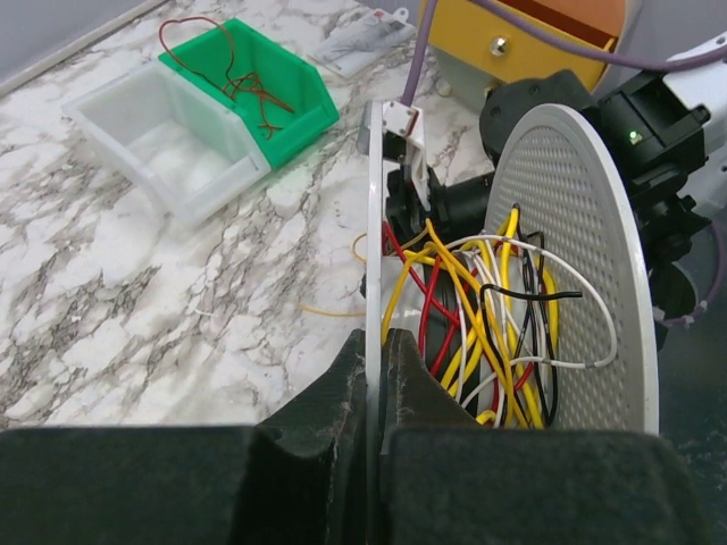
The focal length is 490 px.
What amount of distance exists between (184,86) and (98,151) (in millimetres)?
119

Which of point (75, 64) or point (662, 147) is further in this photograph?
point (75, 64)

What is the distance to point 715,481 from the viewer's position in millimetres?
448

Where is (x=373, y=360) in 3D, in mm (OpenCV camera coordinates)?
(2, 20, 110)

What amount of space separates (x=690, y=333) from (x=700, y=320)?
0.025 m

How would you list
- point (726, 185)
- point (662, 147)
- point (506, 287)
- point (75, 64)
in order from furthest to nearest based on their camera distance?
point (75, 64) → point (726, 185) → point (662, 147) → point (506, 287)

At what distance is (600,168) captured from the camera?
13.2 cm

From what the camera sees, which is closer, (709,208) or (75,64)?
(709,208)

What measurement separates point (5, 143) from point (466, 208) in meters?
0.569

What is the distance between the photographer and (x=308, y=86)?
62.4 centimetres

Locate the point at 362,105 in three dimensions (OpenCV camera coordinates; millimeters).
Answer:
(1, -235, 695)

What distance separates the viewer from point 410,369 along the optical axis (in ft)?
0.352

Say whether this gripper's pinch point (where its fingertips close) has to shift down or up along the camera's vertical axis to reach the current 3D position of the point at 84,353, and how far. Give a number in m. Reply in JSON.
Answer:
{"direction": "down", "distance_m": 0.057}

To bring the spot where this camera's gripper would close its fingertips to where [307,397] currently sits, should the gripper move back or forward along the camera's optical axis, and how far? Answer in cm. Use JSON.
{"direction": "back", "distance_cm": 5.7}

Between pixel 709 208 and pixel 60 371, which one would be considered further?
pixel 60 371

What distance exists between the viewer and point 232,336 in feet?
1.660

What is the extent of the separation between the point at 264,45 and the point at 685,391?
0.640m

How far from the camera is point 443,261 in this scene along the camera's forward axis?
0.178 m

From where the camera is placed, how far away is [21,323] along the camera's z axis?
19.82 inches

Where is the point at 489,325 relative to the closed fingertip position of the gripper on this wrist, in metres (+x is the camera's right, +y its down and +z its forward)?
(0.036, -0.003, 0.013)

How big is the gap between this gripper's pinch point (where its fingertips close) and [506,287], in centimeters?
4.8

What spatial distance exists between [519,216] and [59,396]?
18.00 inches

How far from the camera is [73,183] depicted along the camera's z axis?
1.949 feet

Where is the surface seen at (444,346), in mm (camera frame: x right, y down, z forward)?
(28, 25, 163)

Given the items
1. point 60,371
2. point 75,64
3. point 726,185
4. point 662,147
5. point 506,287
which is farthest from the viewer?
point 75,64

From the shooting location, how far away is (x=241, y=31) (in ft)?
2.097

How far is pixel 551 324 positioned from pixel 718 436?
469mm
